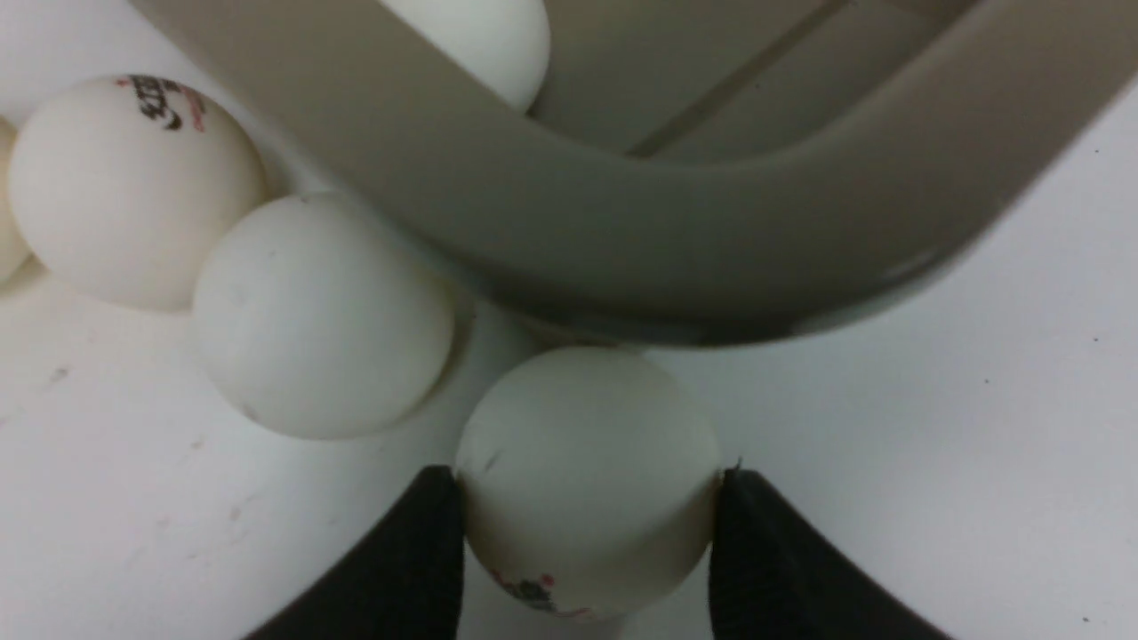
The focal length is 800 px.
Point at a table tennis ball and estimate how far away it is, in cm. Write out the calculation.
Pixel: (134, 190)
Endpoints: (60, 277), (196, 91)
Span in the image = sqrt((196 - 60)^2 + (277 - 91)^2) = 230 px
Real span: about 3.7 cm
Depth = focal length * real span / span in the image = 800 * 3.7 / 230 = 12.9 cm
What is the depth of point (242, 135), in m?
0.14
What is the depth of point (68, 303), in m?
0.15
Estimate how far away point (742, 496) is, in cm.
10.5
